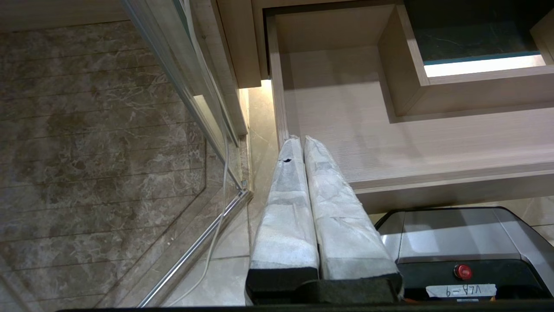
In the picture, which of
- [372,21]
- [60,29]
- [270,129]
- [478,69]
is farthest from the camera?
[60,29]

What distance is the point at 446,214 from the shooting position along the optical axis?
1.687 feet

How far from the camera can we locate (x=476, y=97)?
52.8cm

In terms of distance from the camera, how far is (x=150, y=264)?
0.682 meters

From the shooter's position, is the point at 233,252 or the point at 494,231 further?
the point at 233,252

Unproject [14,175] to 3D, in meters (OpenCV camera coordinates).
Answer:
(-0.731, 0.040, 0.777)

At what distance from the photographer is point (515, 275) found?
18.33 inches

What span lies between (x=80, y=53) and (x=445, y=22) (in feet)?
3.590

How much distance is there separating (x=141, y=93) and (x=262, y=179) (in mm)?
470

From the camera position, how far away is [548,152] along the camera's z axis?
1.772 ft

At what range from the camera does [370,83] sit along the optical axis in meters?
0.597

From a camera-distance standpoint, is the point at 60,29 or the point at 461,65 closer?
the point at 461,65

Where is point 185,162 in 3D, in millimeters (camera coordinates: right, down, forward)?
(-257, 4, 787)

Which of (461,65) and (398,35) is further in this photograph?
(461,65)

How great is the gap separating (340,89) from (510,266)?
0.439 metres

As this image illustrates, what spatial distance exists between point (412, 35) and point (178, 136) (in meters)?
0.641

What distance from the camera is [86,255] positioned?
27.30 inches

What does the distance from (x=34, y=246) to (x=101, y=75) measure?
0.530 metres

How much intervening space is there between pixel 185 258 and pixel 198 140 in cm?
32.9

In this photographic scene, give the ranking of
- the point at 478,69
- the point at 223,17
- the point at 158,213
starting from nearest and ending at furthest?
the point at 223,17, the point at 478,69, the point at 158,213

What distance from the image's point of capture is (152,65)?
2.948 feet

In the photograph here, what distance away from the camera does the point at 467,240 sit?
49.4cm

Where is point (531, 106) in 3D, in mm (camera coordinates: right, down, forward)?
(527, -113, 572)
